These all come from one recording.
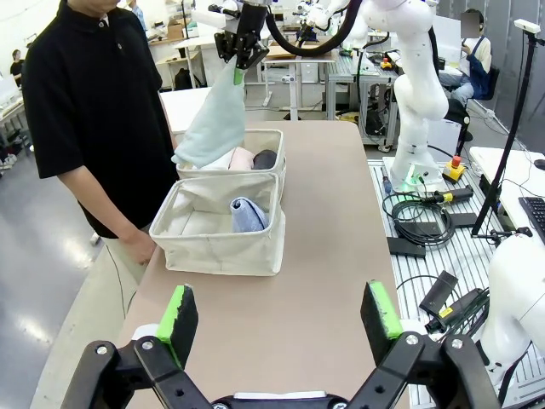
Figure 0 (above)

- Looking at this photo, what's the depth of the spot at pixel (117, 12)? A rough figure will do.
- The depth is 618 millimeters.
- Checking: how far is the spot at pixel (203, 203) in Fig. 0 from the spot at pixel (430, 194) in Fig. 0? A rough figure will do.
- Just about 813 millimeters.
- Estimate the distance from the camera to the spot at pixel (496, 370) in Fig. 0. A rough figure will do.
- 420 millimeters or so.
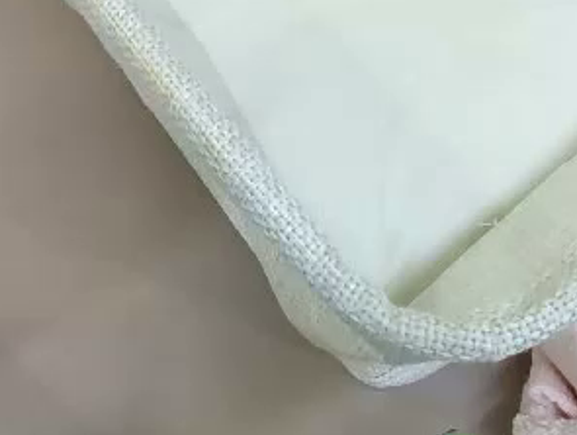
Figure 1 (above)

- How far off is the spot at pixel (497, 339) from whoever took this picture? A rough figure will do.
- Looks like 105 millimeters.
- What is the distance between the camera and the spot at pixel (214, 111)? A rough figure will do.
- The camera is 117 millimeters from the spot at pixel (214, 111).
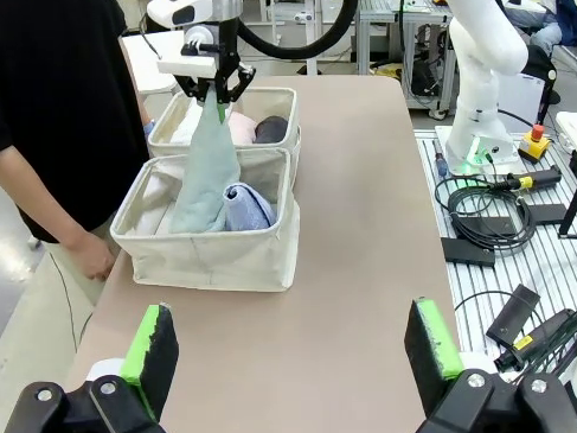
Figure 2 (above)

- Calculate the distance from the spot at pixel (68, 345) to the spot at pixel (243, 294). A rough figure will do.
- 1323 millimeters or so.
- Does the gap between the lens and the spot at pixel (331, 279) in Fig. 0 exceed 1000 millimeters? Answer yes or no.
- No.
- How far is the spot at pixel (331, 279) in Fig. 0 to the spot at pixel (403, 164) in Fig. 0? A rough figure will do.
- I get 633 millimeters.
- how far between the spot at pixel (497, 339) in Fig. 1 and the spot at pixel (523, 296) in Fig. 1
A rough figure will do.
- Approximately 11 millimeters.
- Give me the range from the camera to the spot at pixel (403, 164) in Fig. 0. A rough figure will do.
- Maybe 1079 millimeters.
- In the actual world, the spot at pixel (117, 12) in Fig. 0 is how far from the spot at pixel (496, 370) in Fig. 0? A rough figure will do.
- Straight line: 1189 millimeters.
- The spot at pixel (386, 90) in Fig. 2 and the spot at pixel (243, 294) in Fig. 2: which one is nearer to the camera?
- The spot at pixel (243, 294) in Fig. 2 is in front.
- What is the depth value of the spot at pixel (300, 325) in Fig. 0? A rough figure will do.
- Its depth is about 589 millimeters.
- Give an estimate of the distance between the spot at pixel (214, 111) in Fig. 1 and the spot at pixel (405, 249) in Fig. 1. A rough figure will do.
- 136 millimeters
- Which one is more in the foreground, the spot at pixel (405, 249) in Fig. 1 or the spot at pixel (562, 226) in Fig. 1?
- I'd say the spot at pixel (562, 226) in Fig. 1.
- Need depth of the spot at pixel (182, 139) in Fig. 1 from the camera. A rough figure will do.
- 123 millimeters, roughly.
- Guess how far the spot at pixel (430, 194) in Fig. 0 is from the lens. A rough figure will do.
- The camera is 1050 millimeters from the spot at pixel (430, 194) in Fig. 0.
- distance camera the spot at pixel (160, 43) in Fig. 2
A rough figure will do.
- It's roughly 1641 millimeters from the lens.
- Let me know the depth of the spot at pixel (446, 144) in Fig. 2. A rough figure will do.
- Around 1149 millimeters.
